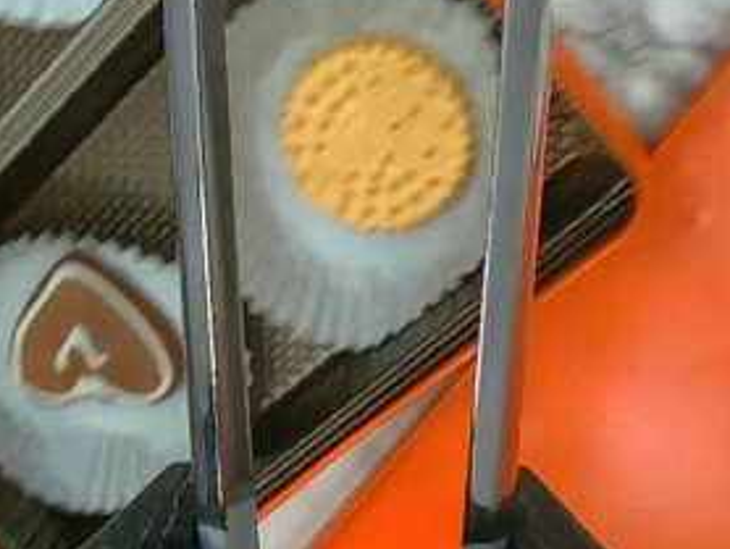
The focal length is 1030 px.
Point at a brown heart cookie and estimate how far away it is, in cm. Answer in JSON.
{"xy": [90, 342], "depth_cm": 28.8}
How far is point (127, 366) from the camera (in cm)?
28.9
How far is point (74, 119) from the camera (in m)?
0.258
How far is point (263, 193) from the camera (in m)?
0.267
